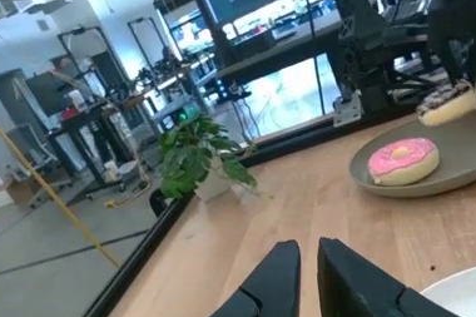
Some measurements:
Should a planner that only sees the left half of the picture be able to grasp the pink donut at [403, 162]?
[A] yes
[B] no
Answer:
B
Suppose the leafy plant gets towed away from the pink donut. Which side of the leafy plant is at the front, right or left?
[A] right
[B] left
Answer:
B
